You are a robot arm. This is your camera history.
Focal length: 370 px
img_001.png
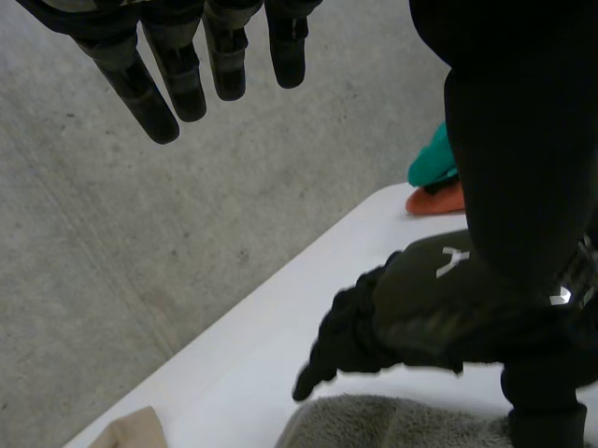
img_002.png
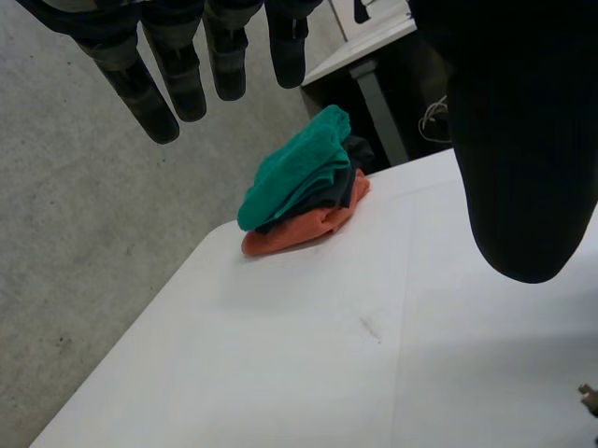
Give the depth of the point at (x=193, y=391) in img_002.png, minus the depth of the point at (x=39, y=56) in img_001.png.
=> -10.3 cm
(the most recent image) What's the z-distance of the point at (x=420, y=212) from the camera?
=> 51.7 cm
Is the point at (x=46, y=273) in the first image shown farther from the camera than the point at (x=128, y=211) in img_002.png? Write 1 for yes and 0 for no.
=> 0
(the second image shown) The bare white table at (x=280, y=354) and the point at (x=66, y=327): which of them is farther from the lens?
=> The point at (x=66, y=327)
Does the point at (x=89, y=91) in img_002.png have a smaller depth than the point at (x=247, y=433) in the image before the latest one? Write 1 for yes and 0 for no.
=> 0
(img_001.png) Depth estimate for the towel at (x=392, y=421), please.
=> 25.8 cm
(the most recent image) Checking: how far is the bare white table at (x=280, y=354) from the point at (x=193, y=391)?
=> 12.1 cm
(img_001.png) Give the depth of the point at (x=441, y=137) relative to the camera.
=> 57.0 cm
